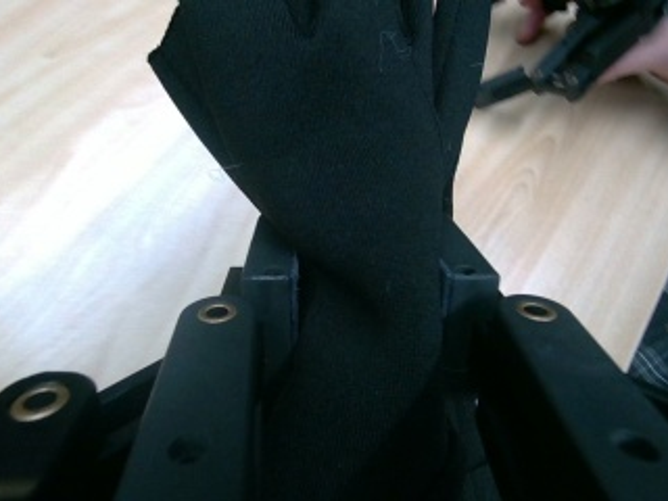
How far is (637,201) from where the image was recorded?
339mm

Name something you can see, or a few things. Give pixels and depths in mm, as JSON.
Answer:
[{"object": "black glove", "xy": [337, 197], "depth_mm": 84}]

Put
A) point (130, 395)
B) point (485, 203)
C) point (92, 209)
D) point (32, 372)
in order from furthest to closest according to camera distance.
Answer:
point (485, 203), point (92, 209), point (32, 372), point (130, 395)

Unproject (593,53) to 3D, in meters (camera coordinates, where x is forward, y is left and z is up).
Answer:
(0.285, -0.161, 0.123)

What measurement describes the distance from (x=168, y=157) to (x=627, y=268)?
31.7cm

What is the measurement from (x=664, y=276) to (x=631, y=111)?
140 millimetres

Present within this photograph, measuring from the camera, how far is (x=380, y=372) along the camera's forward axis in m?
0.083

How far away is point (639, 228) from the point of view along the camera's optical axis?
0.331 m

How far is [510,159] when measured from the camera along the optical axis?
0.331 meters

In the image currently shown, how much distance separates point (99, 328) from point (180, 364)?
0.682 ft

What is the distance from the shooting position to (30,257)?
24.6cm

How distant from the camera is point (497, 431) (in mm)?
76

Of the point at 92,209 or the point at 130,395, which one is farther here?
the point at 92,209

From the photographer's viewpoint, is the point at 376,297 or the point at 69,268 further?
the point at 69,268

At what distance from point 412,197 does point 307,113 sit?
24mm

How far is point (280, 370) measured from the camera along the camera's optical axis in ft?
0.286

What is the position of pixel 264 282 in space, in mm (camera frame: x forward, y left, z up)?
(83, 13, -6)

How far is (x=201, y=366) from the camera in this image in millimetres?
64
